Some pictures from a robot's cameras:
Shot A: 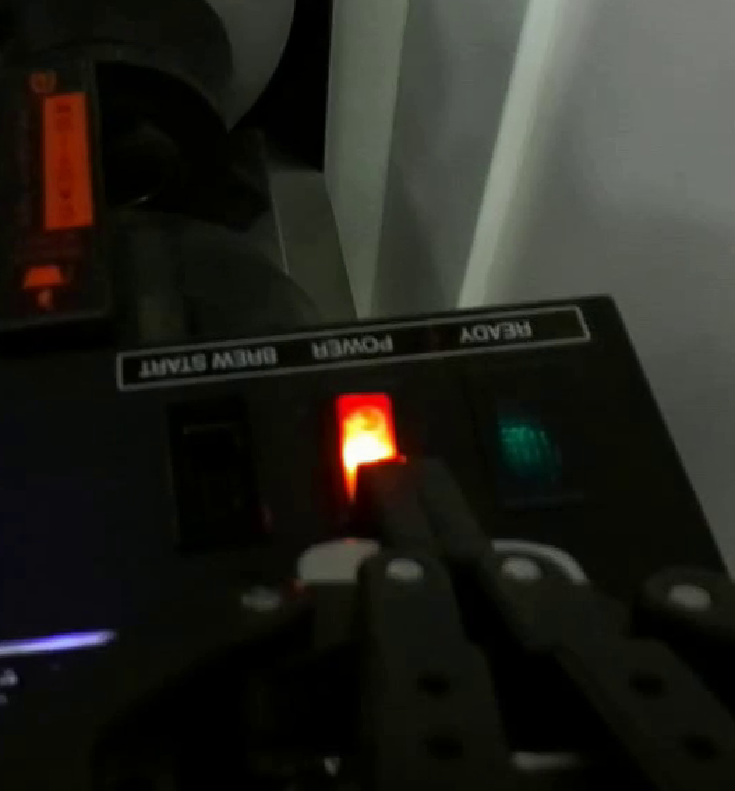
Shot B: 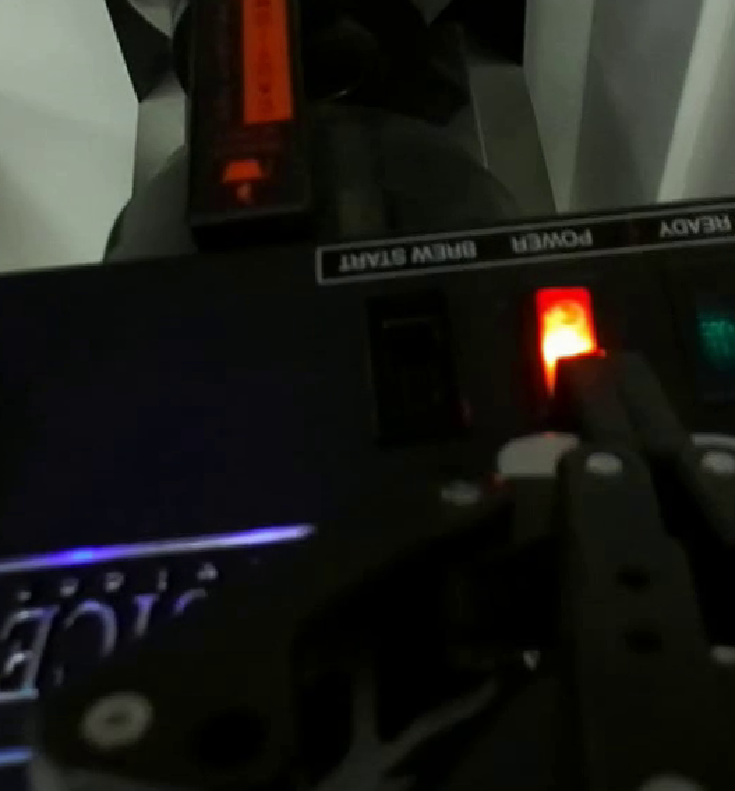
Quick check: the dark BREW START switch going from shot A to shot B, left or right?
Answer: Right.
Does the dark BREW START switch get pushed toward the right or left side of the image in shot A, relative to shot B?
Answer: Left.
